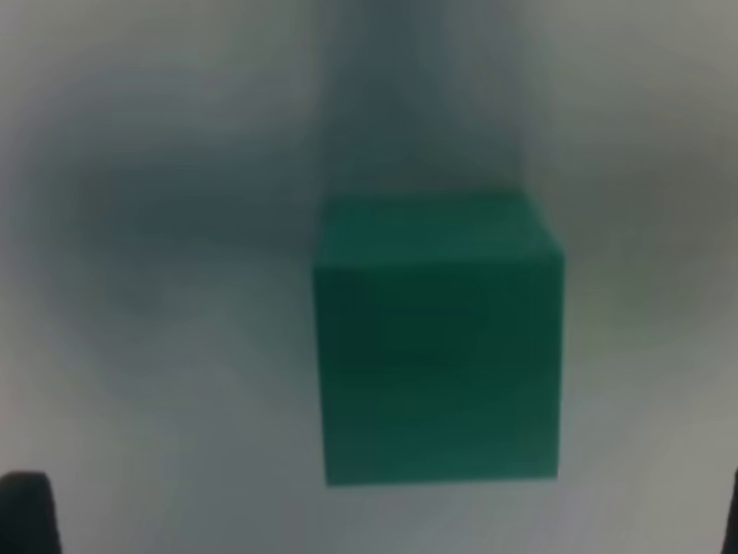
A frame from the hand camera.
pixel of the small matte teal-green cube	(438, 338)
